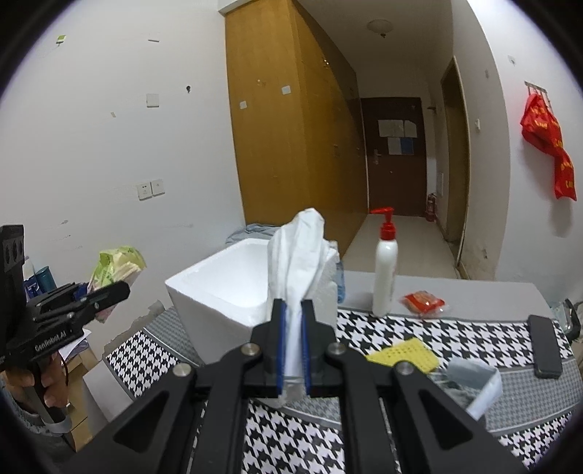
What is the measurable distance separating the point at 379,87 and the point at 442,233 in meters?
2.549

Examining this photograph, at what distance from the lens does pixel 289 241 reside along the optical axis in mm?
143

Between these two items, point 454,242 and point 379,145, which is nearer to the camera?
point 454,242

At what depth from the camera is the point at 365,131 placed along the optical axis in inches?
127.57

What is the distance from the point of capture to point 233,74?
50.76 inches

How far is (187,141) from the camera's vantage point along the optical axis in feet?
3.823

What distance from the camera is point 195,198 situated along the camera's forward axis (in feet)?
4.246

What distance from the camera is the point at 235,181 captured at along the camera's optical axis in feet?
5.324

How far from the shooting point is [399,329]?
13.57 inches

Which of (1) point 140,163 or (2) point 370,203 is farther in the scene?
(2) point 370,203

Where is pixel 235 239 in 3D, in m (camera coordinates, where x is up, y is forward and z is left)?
(0.066, 1.587, 0.411)

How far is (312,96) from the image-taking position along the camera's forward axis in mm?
1345

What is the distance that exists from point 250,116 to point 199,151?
0.453 meters

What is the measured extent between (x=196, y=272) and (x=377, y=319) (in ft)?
1.056

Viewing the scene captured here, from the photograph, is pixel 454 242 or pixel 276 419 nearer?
pixel 276 419

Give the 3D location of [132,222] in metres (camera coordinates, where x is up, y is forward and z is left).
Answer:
(0.131, 0.932, 0.820)

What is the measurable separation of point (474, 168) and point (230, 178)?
1.968 metres
